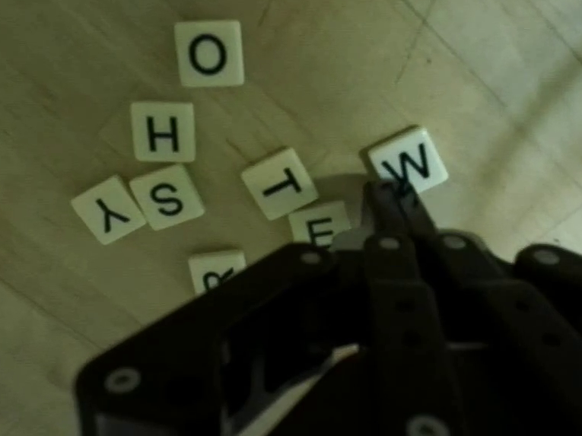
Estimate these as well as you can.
the square letter tile @ 278,182 physical width	0.7 in
the square letter tile @ 278,182 depth estimate	6.9 in
